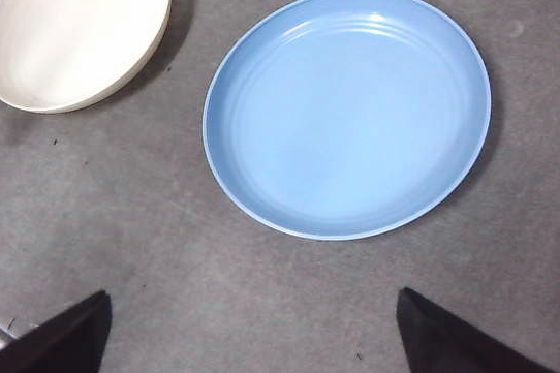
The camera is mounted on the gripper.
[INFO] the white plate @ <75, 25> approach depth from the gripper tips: 0.385 m
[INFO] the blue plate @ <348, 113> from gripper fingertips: 0.253 m
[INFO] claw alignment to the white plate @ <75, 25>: 0.175 m left and 0.059 m up
